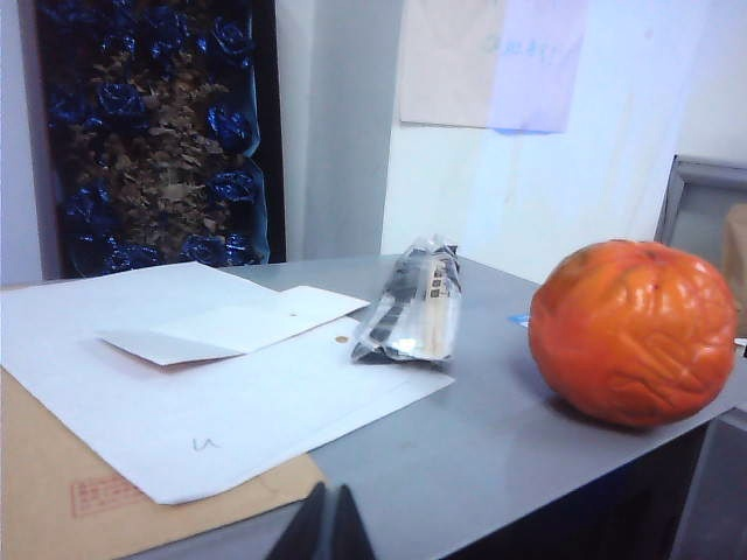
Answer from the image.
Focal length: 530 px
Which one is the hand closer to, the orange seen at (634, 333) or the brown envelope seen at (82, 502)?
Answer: the brown envelope
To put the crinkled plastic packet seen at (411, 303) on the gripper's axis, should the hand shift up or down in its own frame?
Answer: down
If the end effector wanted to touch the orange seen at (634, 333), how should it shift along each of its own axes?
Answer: right 9.7 cm / down 2.8 cm / forward 9.1 cm
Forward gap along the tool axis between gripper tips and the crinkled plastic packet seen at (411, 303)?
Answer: about 19.7 cm
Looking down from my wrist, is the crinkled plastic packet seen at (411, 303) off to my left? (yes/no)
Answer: no
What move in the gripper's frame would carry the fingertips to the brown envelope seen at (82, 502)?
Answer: left 7.2 cm / down 4.2 cm / forward 3.1 cm
